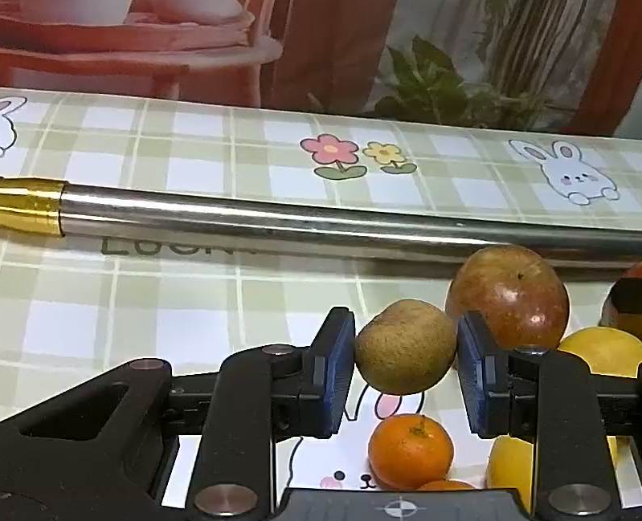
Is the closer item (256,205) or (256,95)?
(256,205)

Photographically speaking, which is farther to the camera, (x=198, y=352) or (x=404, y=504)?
(x=198, y=352)

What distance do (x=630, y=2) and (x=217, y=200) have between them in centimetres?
59.5

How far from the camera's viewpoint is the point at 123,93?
0.583m

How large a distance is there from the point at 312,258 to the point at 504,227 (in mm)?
114

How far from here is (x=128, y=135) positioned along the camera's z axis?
38.6cm

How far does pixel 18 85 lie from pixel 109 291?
38.5 cm

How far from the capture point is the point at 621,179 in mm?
467

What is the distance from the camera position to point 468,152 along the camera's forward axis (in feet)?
1.488

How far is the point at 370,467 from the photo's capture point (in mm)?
252

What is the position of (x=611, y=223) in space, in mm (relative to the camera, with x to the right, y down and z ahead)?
(219, -24, 415)

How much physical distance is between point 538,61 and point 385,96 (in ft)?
0.636

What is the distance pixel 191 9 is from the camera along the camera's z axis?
54.0cm

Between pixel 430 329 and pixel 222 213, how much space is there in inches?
7.51

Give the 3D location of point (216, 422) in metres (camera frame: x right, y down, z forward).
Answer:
(-0.015, 0.024, 0.084)

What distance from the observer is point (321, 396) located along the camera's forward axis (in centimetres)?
10.4

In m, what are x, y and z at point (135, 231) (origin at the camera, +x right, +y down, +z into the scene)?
(-0.098, -0.013, 0.306)

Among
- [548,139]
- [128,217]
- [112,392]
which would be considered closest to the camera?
[112,392]

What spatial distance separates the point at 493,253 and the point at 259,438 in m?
0.227

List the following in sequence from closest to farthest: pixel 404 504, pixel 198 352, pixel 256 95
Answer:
pixel 404 504 < pixel 198 352 < pixel 256 95

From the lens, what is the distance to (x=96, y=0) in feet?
1.668

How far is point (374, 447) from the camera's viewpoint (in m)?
0.242

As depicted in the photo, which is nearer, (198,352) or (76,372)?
(76,372)
